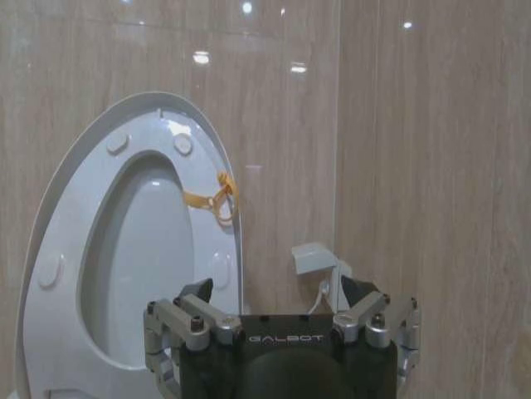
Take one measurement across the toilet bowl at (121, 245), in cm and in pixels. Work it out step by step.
True span ≈ 38.6 cm
Edge pixels: (29, 245), (241, 245)
Span in the image = 241 - 29 = 212 px
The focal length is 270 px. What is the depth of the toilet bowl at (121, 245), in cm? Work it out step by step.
Depth = focal length * true span / span in the image = 270 * 38.6 / 212 = 49.2 cm
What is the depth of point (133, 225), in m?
0.552
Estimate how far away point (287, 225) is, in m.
0.844
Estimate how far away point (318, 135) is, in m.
0.858
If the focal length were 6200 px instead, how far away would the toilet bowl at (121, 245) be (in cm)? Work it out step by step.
Depth = focal length * true span / span in the image = 6200 * 38.6 / 212 = 1128.9 cm
